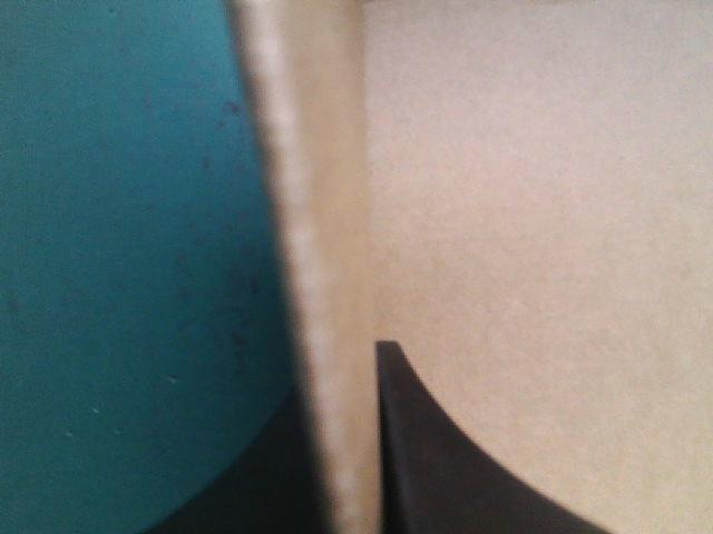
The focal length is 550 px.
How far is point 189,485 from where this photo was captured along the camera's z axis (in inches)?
7.86

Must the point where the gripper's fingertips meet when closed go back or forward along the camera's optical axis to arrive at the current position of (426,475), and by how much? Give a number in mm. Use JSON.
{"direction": "back", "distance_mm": 50}

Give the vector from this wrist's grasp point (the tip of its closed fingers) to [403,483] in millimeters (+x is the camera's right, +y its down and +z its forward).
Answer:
(5, -1, -52)

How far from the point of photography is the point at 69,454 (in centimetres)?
19.9

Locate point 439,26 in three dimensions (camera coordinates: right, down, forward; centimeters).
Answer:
(2.8, -6.9, 17.7)

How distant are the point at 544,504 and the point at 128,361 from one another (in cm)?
16.4

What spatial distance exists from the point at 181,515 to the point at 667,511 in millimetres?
198

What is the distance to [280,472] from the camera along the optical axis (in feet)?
0.235

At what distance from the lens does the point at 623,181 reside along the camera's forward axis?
0.184 m

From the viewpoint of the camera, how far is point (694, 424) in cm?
19.3

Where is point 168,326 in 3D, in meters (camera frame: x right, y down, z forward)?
(-0.063, 0.030, 0.190)

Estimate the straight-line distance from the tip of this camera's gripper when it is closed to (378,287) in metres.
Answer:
0.074

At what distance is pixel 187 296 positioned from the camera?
0.189 m

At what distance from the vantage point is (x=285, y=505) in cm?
6.4

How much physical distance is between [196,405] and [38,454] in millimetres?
60

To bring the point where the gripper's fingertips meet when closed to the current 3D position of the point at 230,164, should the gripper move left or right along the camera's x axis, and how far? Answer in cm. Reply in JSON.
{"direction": "left", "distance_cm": 4.2}

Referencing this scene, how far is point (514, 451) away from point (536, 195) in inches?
3.58

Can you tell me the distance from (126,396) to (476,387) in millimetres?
123

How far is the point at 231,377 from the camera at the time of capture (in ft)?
0.633

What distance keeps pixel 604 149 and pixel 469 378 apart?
9.0cm

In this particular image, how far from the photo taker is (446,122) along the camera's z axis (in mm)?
184

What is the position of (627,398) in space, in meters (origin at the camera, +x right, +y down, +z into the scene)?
(0.096, 0.056, 0.194)
